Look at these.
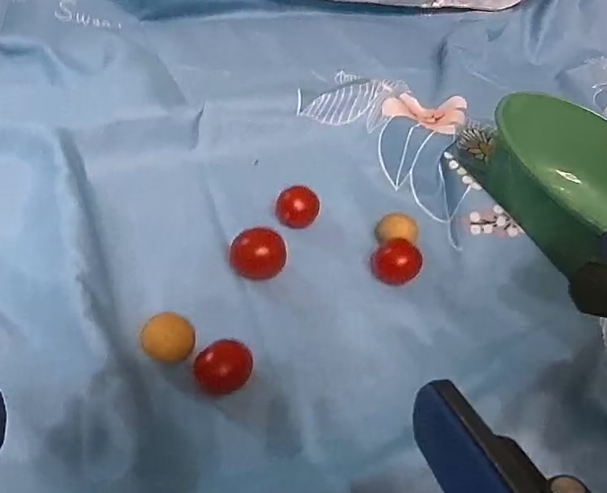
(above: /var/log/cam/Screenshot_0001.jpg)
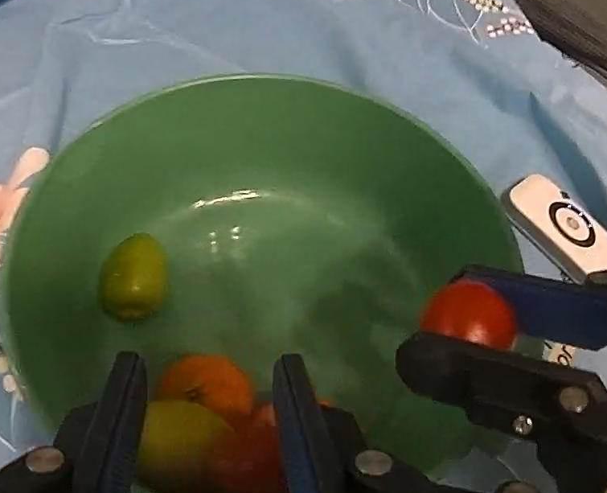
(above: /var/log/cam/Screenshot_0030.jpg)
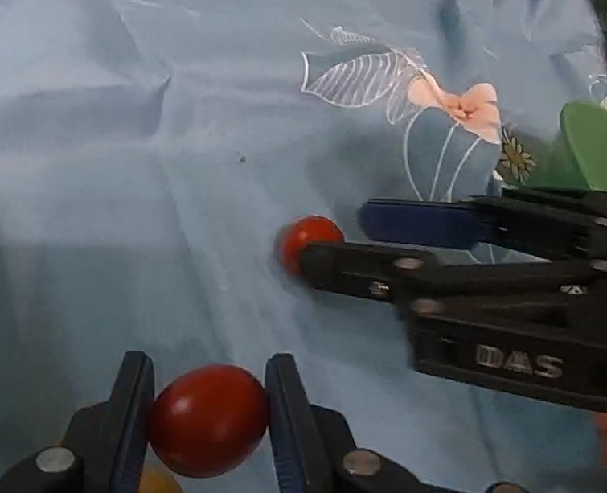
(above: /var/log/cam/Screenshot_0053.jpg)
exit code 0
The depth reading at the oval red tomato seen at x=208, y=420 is 10 cm.
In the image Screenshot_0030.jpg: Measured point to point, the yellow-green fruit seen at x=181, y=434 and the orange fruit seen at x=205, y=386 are 4 cm apart.
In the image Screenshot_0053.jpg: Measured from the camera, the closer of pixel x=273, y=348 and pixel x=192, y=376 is pixel x=192, y=376.
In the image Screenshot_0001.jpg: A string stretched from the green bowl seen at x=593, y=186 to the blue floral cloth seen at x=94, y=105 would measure 45 cm.
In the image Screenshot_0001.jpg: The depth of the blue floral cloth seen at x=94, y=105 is 33 cm.
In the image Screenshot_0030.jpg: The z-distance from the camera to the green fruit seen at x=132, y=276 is 22 cm.
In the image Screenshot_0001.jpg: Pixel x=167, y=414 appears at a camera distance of 21 cm.
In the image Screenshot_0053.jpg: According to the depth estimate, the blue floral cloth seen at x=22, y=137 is 18 cm from the camera.
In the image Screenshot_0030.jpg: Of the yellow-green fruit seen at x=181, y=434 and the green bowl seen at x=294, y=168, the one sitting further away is the green bowl.
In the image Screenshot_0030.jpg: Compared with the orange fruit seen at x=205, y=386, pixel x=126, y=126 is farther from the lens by 4 cm.
